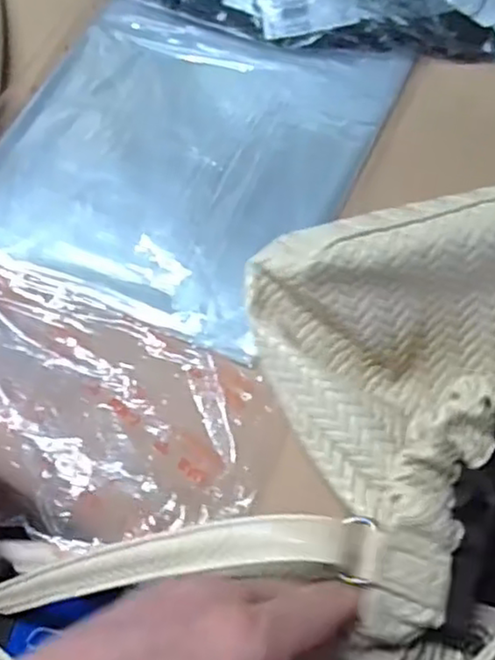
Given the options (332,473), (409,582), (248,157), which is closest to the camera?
(409,582)

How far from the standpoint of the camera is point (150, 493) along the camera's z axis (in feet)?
1.155

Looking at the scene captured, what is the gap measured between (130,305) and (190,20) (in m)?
0.249

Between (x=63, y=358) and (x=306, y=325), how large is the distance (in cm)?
14.5

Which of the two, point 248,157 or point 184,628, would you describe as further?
point 248,157

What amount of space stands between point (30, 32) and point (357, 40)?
48.8 cm

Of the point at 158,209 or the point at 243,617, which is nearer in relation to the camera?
the point at 243,617

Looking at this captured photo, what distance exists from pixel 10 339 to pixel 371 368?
206 mm

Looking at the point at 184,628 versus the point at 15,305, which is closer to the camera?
the point at 184,628

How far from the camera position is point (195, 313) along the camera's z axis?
16.04 inches

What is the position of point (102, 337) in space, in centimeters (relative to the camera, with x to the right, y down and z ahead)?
(-8.5, 0.5, 39.9)

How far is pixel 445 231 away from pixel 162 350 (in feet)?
0.560

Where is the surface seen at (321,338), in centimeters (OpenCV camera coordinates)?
(3.7, 0.4, 34.0)

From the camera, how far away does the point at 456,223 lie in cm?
30.4

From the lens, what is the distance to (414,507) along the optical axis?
0.915 feet

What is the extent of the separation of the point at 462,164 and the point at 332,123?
9.4 cm

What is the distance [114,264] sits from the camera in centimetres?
42.1

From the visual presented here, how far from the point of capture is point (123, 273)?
419 millimetres

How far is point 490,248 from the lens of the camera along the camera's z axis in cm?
31.0

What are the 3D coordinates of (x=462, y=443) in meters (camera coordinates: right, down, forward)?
(0.090, 0.048, 0.296)

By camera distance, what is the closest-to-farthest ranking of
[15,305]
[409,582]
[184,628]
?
[184,628] < [409,582] < [15,305]

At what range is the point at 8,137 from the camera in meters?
0.464

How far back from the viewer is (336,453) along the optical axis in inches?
12.40
